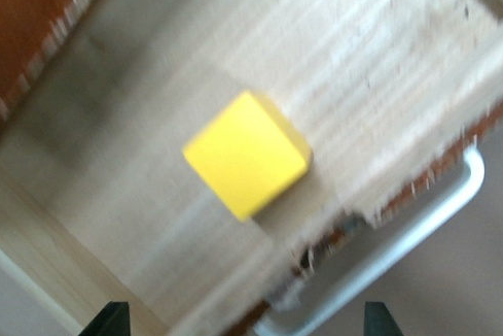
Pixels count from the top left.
viewer distance to the block (centimeters) = 20.6
claw alignment to the block (centimeters; use signs: + is right and down) = -0.3, -6.4
